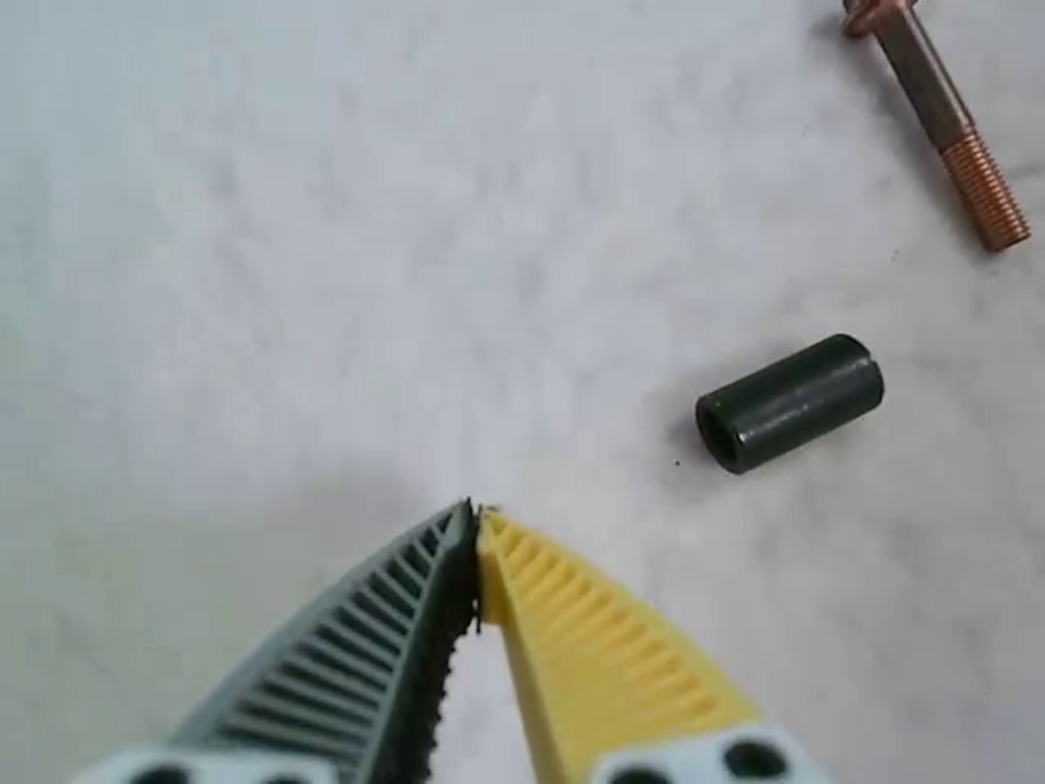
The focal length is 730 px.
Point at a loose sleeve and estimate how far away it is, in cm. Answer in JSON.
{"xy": [791, 402], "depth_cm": 15.2}
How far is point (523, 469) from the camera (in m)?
0.16
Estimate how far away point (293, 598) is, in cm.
14.7
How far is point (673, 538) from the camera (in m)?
0.15
